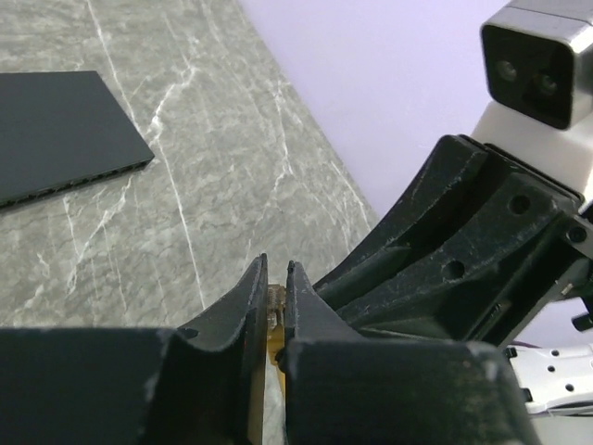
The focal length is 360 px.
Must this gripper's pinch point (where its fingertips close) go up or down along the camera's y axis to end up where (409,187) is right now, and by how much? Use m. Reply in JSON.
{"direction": "up", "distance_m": 0.035}

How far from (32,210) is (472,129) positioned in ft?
2.010

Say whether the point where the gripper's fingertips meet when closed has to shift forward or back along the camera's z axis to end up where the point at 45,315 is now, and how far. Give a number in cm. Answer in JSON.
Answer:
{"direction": "forward", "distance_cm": 10.1}

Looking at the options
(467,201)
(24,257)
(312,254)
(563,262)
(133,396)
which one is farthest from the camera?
(312,254)

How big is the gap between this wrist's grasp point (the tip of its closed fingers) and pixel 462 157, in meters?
0.090

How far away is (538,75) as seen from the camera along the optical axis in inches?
5.30

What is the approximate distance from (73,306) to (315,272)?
0.294 m

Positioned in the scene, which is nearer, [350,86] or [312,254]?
[312,254]

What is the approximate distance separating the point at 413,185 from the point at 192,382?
0.482 feet

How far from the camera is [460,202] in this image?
16.3 centimetres

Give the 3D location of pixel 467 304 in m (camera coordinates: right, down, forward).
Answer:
(0.074, 0.034, 0.154)

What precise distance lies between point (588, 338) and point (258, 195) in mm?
633

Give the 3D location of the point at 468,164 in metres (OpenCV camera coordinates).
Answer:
(0.073, -0.025, 0.152)

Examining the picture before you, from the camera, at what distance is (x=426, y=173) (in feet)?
0.538

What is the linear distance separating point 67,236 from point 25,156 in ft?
0.216

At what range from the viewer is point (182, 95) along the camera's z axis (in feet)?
1.512

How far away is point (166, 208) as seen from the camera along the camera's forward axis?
0.363 m

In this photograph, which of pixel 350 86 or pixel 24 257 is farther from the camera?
pixel 350 86

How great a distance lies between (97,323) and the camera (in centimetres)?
27.1

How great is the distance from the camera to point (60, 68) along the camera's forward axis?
349 millimetres

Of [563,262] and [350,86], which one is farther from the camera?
[350,86]

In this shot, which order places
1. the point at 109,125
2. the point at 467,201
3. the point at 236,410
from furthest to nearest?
the point at 109,125 → the point at 467,201 → the point at 236,410

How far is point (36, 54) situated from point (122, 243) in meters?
0.201

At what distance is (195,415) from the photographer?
0.139 ft

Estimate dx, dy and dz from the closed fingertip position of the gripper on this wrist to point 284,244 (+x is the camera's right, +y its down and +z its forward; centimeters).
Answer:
(-0.7, 0.7, 32.1)

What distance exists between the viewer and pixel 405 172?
0.675 metres

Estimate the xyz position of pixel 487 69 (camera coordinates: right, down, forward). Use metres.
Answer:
(0.082, -0.066, 0.153)
